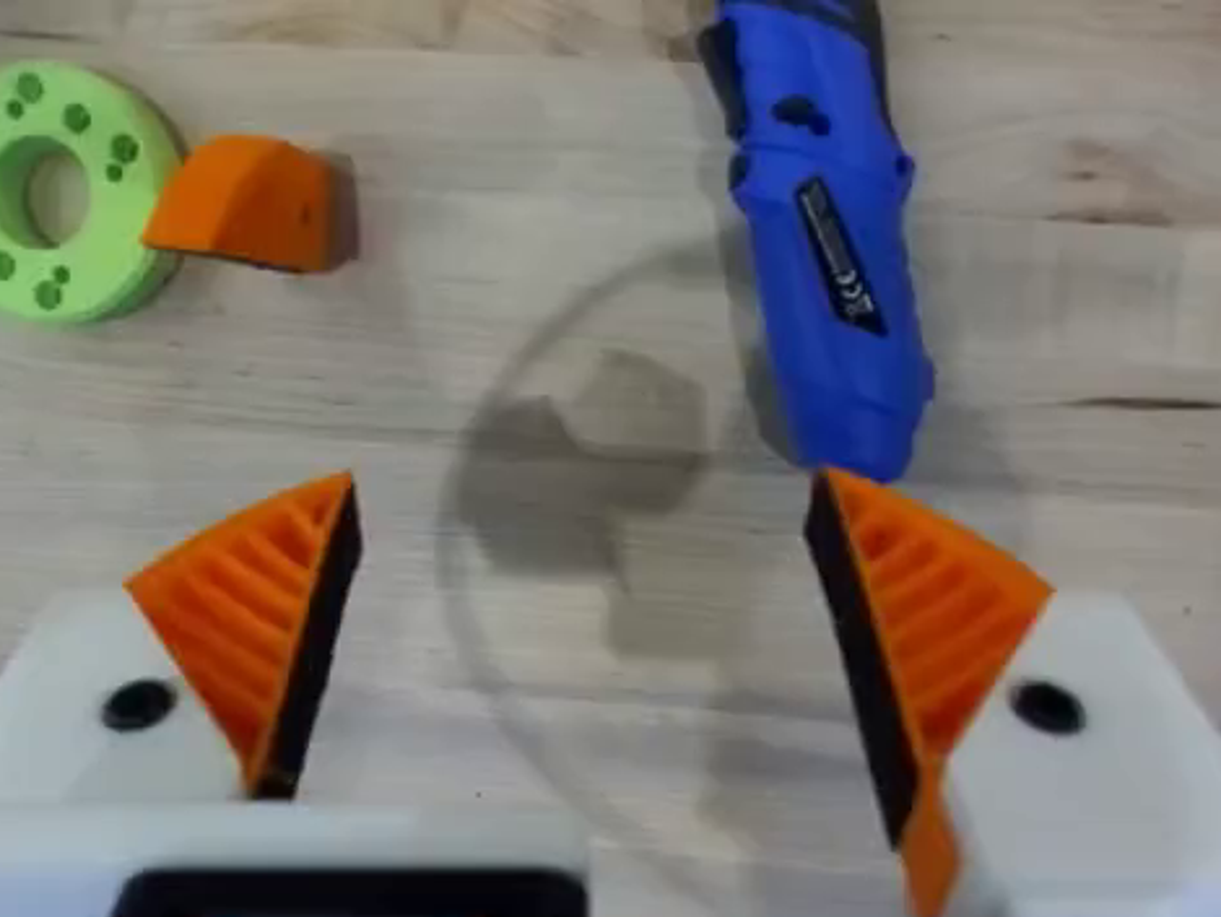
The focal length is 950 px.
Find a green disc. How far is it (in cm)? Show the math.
Location: (35, 190)
Edge pixels: (43, 317), (60, 60)
Size in the image = √((60 - 43)² + (317 - 60)²) = 258 px
Actual size ≈ 8.6 cm
Distance from the camera = focal length · actual size / size in the image = 950 · 8.6 / 258 = 31.7 cm
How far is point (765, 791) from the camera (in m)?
0.348
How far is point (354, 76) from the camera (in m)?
0.329
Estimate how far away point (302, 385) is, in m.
0.344
